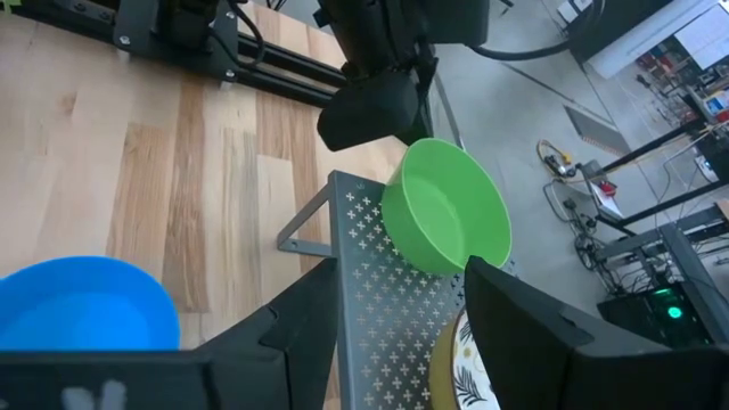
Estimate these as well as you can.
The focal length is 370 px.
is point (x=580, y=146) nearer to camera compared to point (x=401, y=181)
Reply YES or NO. NO.
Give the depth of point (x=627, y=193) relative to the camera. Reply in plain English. From where the picture was taken, point (x=627, y=193) is about 3.26 metres away.
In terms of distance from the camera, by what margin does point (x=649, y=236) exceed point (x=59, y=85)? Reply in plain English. Point (x=649, y=236) is more remote from the camera than point (x=59, y=85) by 1.97 metres.
